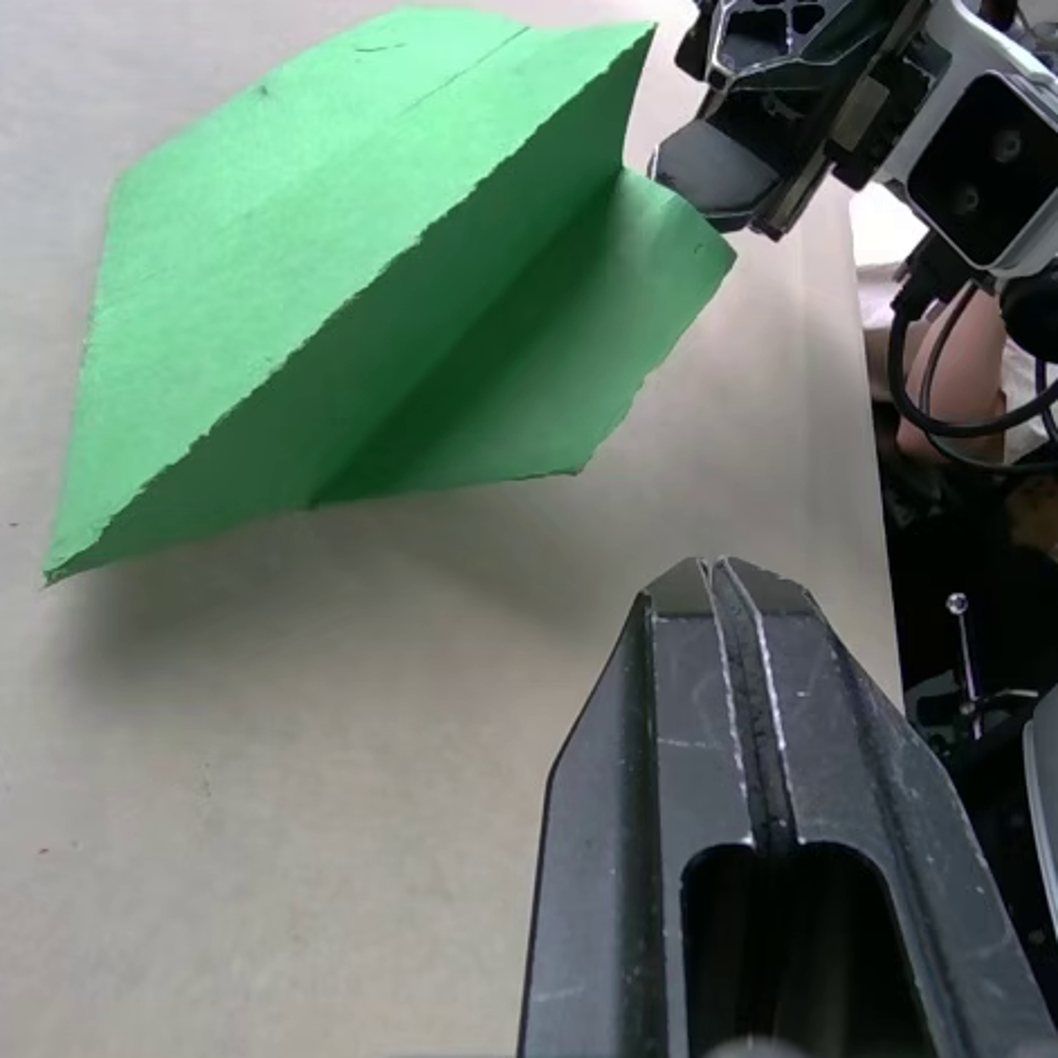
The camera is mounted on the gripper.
What's the minimum gripper opening that fits around the paper located at (x=396, y=236) in millimeters? A rough figure will do. It's about 122 millimeters across.
Report the depth value at the paper located at (x=396, y=236). I need it in millimeters. A rough figure will do. Estimated at 143 millimeters.
